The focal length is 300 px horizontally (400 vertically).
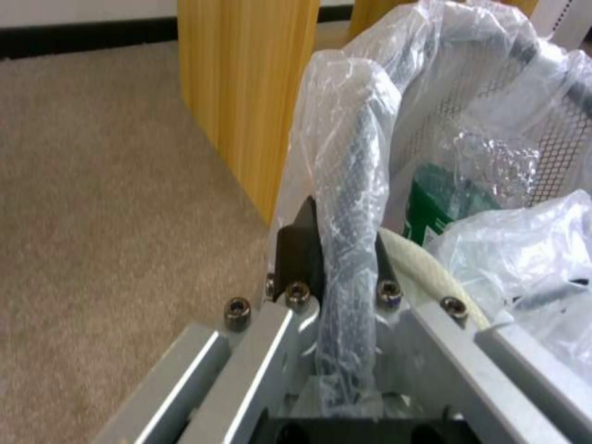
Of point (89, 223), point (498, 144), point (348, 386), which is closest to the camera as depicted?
point (348, 386)

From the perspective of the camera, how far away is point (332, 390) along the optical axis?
0.295ft

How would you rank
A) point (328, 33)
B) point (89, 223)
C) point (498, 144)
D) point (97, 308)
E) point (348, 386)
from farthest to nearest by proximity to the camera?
point (328, 33), point (89, 223), point (97, 308), point (498, 144), point (348, 386)

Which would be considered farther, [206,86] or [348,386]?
[206,86]

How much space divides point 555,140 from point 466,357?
15.5cm

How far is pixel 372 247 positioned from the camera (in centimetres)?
9.7

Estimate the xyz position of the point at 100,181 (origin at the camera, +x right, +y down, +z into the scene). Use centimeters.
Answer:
(-34.9, -5.7, 53.4)

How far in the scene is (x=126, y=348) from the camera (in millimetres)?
383

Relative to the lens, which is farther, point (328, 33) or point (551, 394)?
point (328, 33)

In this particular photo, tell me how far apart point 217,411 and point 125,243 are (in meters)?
0.48

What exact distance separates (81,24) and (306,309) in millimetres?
911

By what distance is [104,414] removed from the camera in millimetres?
338

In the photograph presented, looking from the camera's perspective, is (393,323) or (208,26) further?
(208,26)

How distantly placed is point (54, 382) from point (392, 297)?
421 mm

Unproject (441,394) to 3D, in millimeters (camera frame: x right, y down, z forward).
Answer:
(37, 32, 75)

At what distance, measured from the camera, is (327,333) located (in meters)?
0.09

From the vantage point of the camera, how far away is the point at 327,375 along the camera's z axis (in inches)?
3.59

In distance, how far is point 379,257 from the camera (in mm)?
107

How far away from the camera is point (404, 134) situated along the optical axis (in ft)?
0.56

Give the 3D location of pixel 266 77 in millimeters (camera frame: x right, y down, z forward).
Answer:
(-43, -161, 440)

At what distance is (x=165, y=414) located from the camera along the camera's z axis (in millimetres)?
66

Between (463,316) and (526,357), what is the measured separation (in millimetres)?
17
